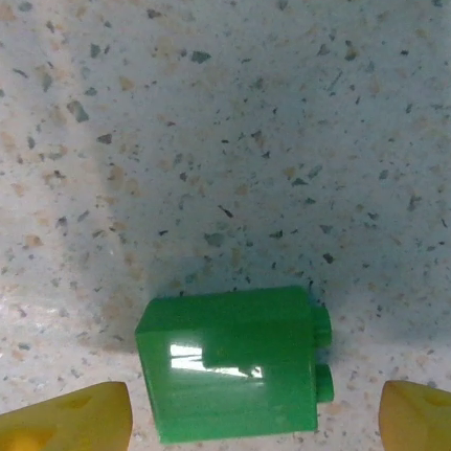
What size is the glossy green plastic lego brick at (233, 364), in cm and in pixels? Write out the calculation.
Actual span ≈ 3.8 cm
Opposite edges: (144, 373), (317, 357)
Apparent span = sqrt((317 - 144)^2 + (373 - 357)^2) = 174 px
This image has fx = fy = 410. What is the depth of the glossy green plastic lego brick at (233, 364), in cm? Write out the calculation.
Distance from the camera = focal length * actual span / apparent span = 410 * 3.8 / 174 = 9.0 cm
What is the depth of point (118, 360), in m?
0.108
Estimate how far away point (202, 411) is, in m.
0.094
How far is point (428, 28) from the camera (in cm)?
8.2
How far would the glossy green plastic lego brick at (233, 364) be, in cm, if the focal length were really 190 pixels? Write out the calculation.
Distance from the camera = focal length * actual span / apparent span = 190 * 3.8 / 174 = 4.1 cm
